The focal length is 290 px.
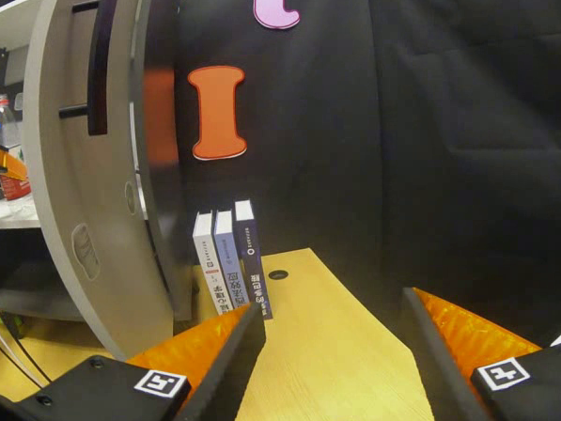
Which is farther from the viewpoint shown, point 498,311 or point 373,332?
point 498,311

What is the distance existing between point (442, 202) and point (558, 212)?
0.366m

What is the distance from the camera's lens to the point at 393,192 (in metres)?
0.863

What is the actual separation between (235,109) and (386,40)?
53.4 cm

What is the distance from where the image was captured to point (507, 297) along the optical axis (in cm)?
59.0

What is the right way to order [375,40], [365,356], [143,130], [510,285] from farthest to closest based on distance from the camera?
[375,40], [510,285], [365,356], [143,130]

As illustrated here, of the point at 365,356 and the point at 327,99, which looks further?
the point at 327,99

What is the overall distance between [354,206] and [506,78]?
660mm

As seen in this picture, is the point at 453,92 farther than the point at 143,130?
Yes

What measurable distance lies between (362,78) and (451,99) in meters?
0.296

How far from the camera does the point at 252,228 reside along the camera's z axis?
49.3 cm

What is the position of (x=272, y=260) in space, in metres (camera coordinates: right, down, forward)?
(-0.025, 0.170, 0.842)

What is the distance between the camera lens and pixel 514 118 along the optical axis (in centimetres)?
47.4

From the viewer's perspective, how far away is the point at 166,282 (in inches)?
15.29

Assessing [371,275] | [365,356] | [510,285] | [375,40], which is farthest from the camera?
[371,275]

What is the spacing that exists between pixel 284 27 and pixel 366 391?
1014 mm

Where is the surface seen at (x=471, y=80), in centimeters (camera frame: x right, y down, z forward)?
(48.3, -38.0, 53.3)

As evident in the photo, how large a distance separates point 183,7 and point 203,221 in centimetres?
70.7

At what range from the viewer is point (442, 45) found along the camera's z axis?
553 mm

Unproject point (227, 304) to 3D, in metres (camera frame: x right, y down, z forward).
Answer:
(-0.105, 0.202, 0.508)

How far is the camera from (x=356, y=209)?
3.036 feet

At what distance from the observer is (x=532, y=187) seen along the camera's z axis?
48.3 centimetres

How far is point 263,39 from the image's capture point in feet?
2.269
